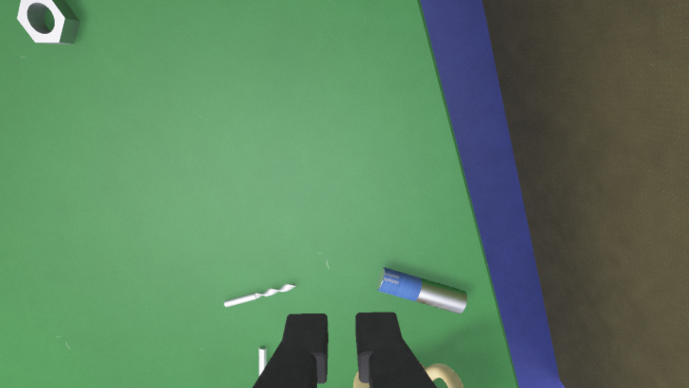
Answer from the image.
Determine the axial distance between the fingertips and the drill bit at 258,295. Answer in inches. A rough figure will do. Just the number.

7

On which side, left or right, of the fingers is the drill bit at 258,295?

left

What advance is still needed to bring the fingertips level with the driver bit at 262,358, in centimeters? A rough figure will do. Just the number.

17

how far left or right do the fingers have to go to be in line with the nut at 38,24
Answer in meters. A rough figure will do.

left 0.18

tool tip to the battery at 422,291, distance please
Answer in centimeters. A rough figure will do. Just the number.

19

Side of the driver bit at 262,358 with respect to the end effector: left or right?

left

